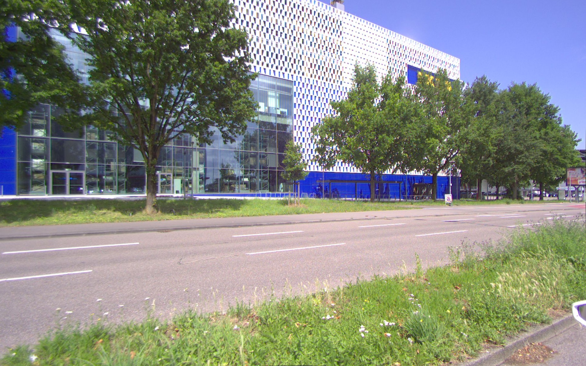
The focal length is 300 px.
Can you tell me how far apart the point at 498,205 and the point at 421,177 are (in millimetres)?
28335

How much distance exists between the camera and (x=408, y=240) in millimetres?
8482

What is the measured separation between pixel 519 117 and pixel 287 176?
39.5 metres

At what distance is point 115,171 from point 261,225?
23.9m

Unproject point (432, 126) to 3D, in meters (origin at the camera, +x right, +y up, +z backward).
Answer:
(13.32, 5.47, -29.21)

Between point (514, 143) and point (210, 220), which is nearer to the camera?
point (210, 220)

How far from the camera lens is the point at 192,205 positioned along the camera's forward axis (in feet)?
68.6

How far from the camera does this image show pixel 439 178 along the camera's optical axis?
61.4 m

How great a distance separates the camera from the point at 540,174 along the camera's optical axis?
54349mm

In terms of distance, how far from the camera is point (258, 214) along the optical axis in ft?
58.9

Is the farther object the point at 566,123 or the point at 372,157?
the point at 566,123

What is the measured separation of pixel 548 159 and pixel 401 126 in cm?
3674

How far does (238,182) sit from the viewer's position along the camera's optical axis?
125ft

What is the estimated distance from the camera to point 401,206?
2509 cm

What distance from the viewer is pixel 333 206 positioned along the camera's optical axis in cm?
2247

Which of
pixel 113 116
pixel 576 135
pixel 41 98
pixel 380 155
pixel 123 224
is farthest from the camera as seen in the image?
pixel 576 135

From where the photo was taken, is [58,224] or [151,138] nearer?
[58,224]

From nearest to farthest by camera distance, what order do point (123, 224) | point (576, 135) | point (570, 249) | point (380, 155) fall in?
point (570, 249), point (123, 224), point (380, 155), point (576, 135)

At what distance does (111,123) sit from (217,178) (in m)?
18.5

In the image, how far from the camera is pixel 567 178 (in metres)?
47.5

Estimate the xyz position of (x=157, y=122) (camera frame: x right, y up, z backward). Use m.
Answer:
(-10.02, 4.40, -21.94)

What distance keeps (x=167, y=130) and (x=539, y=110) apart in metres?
58.5

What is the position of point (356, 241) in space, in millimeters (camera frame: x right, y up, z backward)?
(1727, -1530, -8549)
